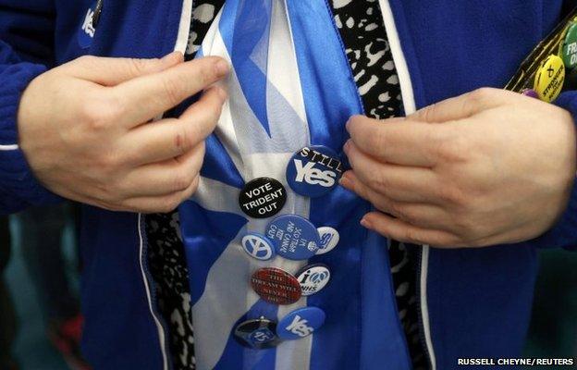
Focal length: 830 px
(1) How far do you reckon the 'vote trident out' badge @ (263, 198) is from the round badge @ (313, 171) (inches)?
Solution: About 1.7 in apart.
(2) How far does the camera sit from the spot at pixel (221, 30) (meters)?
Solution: Somewhere near 0.600 m.
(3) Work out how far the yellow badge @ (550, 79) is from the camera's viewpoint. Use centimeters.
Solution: 62.0 cm from the camera.
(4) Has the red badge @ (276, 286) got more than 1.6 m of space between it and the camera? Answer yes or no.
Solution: no
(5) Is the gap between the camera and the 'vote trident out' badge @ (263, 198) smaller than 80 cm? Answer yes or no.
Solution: yes
